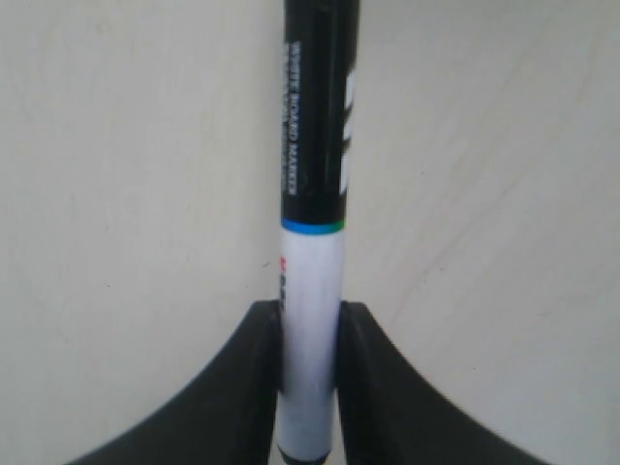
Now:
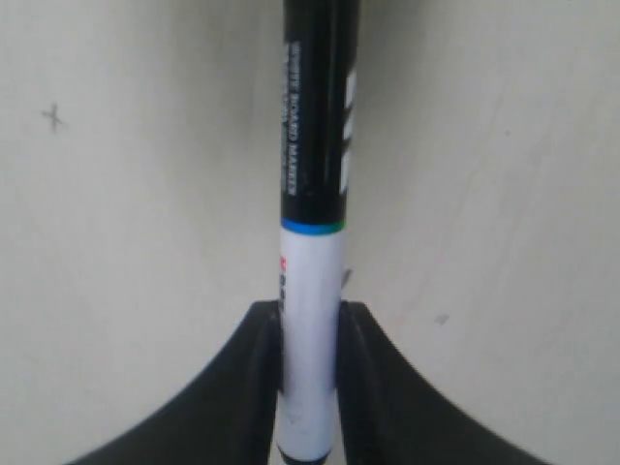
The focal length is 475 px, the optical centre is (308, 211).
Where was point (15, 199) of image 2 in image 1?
out of view
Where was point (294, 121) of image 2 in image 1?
moved
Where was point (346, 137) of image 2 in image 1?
moved
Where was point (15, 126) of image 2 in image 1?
out of view
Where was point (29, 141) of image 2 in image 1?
out of view
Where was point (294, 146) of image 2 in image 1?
moved
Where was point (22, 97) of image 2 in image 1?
out of view
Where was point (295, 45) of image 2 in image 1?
moved
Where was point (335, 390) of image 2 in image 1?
moved
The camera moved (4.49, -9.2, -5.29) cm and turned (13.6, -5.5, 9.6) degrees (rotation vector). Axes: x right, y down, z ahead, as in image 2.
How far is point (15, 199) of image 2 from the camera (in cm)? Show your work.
Same point in image 1: out of view, so can't triangulate
Depth by eye ≈ 17.1 cm
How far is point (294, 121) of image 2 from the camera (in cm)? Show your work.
Same point in image 1: it moved, so can't triangulate
Depth by eye ≈ 8.4 cm
